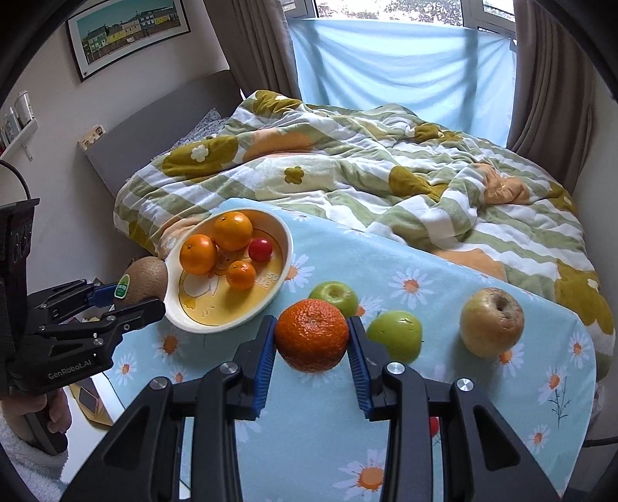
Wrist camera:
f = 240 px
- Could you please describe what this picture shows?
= A gripper holds an orange fruit over a table with a blue floral cloth, more fruit and a bowl, while another robotic gripper is at the left and a bed with patterned bedding is behind.
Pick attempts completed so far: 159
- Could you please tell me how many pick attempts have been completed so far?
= 159 pick attempts
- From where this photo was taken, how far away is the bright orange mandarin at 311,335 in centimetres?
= 10.2
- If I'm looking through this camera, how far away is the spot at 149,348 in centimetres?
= 26.5
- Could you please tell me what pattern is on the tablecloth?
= The tablecloth has a pattern of white daisies with orange centres on a light blue background.
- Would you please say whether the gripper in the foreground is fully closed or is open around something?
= Open around an orange fruit
